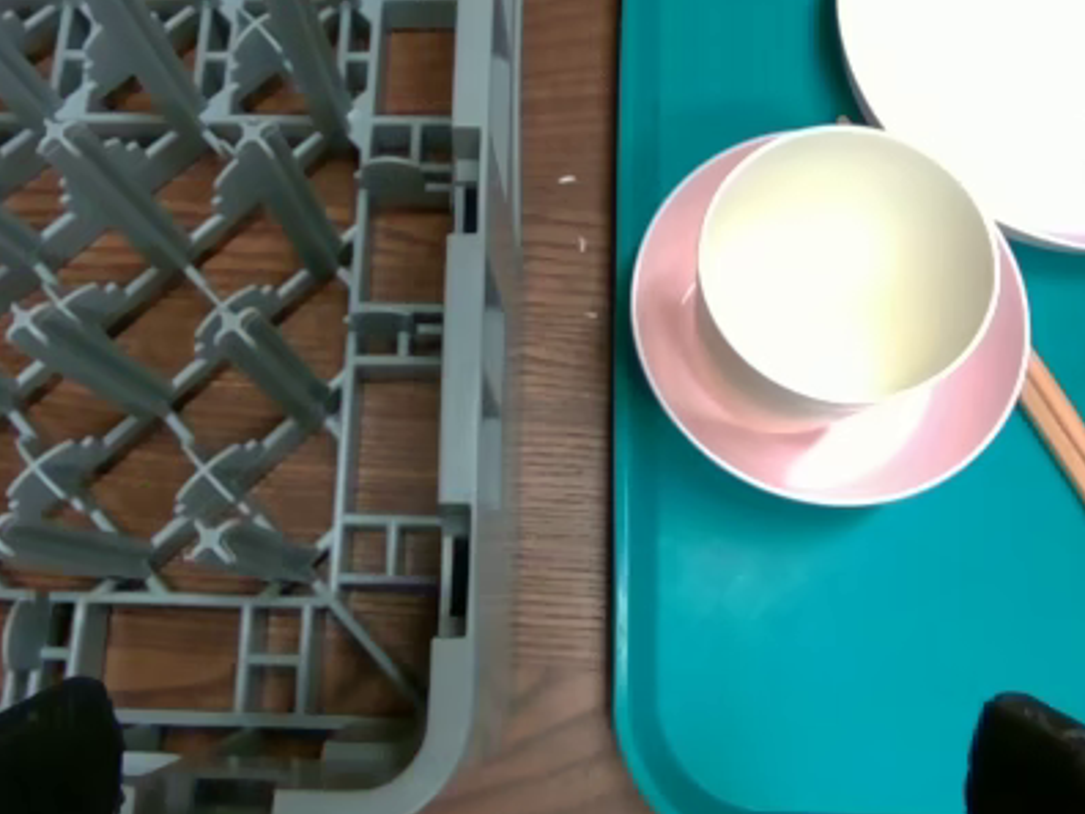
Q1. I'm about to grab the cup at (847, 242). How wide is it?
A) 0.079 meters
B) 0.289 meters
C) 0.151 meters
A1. A)

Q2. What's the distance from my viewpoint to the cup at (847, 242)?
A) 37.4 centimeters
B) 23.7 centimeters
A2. B)

